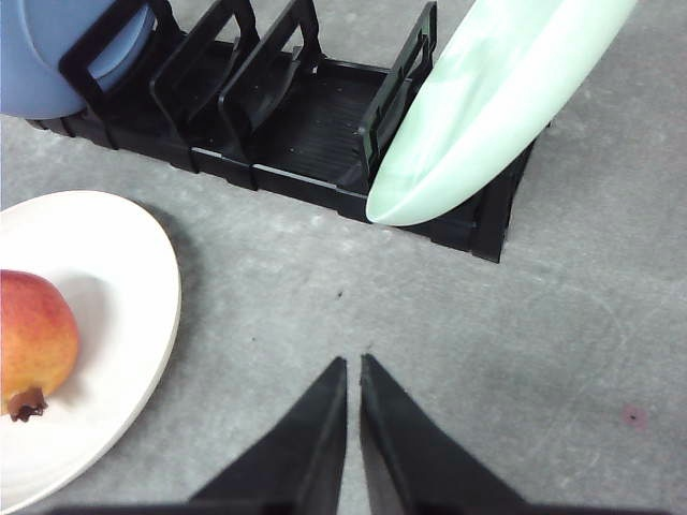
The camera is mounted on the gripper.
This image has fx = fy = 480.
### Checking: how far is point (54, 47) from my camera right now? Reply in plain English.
Seen from the camera, point (54, 47) lies at a depth of 308 millimeters.

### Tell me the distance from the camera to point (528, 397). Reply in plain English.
The distance from the camera to point (528, 397) is 236 millimeters.

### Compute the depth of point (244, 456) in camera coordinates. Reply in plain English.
Point (244, 456) has a depth from the camera of 79 millimeters.

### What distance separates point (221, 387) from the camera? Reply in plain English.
The camera depth at point (221, 387) is 268 millimeters.

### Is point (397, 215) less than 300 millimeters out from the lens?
Yes

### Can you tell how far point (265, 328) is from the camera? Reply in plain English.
From where the picture was taken, point (265, 328) is about 280 millimeters away.

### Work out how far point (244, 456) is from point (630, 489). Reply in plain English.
From point (244, 456) to point (630, 489) it is 203 millimeters.

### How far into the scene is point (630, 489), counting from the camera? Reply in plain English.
Seen from the camera, point (630, 489) lies at a depth of 210 millimeters.

